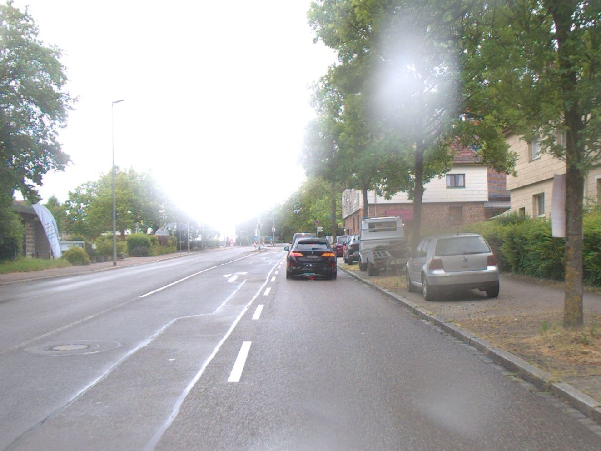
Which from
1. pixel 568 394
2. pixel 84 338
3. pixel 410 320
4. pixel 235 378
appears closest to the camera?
pixel 568 394

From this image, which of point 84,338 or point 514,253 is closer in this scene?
point 84,338

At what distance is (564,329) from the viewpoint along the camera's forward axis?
9.89 m

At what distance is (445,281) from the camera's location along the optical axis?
1613 cm

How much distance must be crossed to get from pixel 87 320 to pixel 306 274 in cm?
1355

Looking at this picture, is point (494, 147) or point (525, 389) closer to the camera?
point (525, 389)

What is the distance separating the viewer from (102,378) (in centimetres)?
791

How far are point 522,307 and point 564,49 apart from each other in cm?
564

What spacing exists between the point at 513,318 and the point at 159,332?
5.94 metres

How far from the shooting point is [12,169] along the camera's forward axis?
115ft

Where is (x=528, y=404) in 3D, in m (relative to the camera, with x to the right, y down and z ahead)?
(2.16, 1.62, 6.84)

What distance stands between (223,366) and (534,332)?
4.97 m

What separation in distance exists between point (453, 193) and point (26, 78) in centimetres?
3457

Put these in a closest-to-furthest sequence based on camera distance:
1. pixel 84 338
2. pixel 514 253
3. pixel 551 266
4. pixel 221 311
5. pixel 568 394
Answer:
pixel 568 394 < pixel 84 338 < pixel 221 311 < pixel 551 266 < pixel 514 253

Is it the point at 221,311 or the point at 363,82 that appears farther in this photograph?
the point at 363,82

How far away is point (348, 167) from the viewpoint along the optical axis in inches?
1295

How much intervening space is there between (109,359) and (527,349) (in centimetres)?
532

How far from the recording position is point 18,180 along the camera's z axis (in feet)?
115

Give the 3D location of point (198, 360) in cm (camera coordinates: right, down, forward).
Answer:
(-126, 160, 917)

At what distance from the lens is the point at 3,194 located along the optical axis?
38912mm

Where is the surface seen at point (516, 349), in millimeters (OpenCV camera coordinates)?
(2799, 1530, 9361)

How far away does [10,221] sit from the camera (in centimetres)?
4071

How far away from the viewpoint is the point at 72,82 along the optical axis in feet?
124
